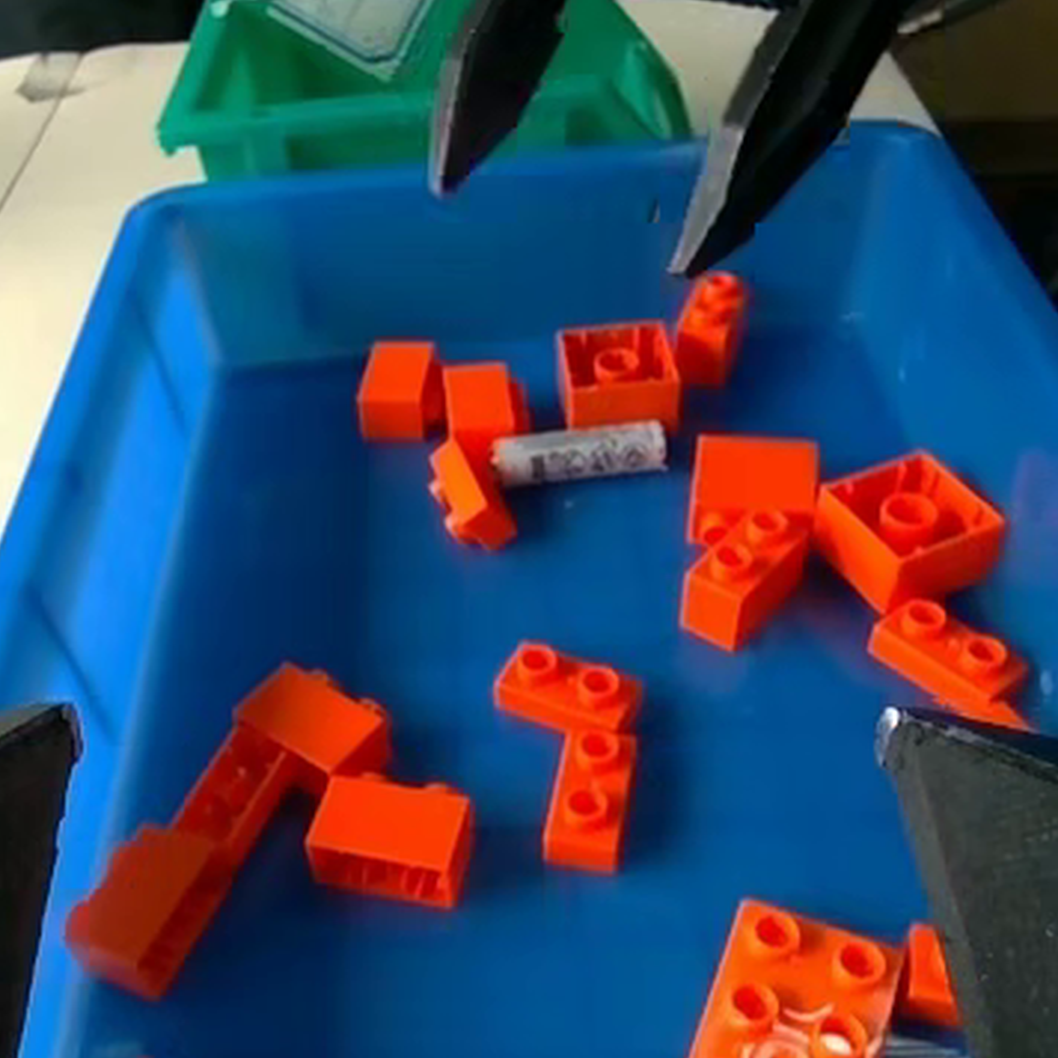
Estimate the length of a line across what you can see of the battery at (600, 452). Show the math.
Real span ≈ 4.4 cm
Endpoints: (491, 463), (666, 446)
Apparent span = √((666 - 491)² + (463 - 446)²) = 176 px
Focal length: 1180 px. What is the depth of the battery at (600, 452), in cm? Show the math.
Distance = focal length × real span / apparent span = 1180 × 4.4 / 176 = 29.5 cm
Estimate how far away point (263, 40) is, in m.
0.41
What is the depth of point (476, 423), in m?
0.30
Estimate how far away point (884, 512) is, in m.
0.26
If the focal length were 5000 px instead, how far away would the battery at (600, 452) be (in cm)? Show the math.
Distance = focal length × real span / apparent span = 5000 × 4.4 / 176 = 125.0 cm
